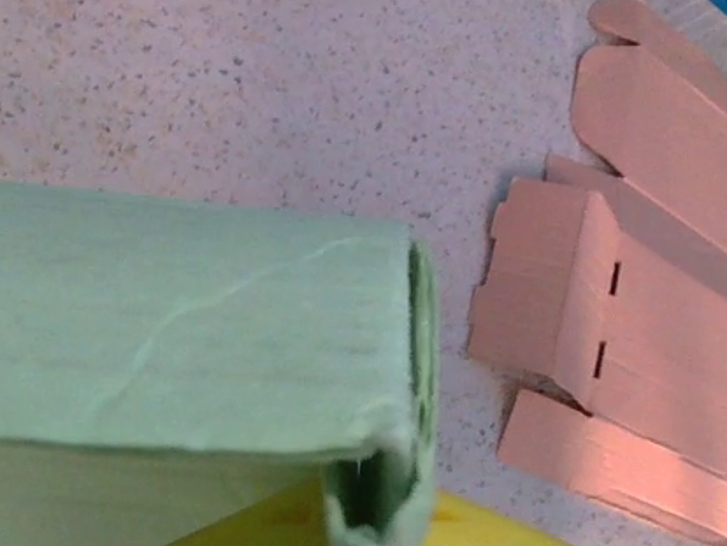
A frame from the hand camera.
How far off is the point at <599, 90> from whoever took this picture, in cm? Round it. 41cm
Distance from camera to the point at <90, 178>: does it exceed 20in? no
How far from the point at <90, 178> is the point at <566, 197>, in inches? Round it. 9in
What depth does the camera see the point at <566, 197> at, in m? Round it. 0.34m
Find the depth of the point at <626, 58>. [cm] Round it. 43cm
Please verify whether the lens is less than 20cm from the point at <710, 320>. no
